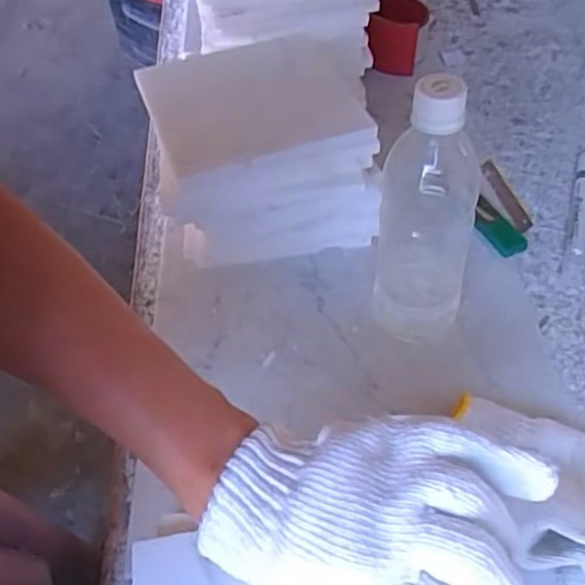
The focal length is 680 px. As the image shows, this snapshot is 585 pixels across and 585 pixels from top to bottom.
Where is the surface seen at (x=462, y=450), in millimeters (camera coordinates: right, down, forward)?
(72, 67, 286)

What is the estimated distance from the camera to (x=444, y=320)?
515mm

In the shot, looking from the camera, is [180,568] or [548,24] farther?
[548,24]

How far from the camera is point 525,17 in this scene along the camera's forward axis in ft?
2.799

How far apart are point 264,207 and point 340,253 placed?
103 mm

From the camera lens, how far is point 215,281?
0.563 meters

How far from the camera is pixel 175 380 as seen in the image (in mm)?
322

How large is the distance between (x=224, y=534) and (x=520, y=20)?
0.788 m

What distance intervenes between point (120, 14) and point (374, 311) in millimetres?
1760

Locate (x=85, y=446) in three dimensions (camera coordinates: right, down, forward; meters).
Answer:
(-0.405, 0.300, 1.343)

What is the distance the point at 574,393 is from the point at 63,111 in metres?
2.018

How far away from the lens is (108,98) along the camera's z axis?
212.4cm

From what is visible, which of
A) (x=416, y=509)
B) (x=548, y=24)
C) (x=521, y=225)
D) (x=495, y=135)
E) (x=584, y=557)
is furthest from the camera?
(x=548, y=24)

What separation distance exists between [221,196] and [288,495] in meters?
0.254

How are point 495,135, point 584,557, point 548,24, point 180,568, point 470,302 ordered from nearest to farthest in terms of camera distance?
1. point 180,568
2. point 584,557
3. point 470,302
4. point 495,135
5. point 548,24

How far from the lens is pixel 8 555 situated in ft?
1.329

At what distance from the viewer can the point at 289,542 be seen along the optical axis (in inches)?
10.97

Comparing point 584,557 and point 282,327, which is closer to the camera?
point 584,557

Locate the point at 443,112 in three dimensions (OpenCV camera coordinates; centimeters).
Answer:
(8.6, -10.3, 38.1)

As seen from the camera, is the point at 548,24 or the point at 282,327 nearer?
the point at 282,327

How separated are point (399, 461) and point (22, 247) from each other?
19.7cm

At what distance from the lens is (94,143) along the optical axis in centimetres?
197.9

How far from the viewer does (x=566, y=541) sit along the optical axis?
39.4 cm
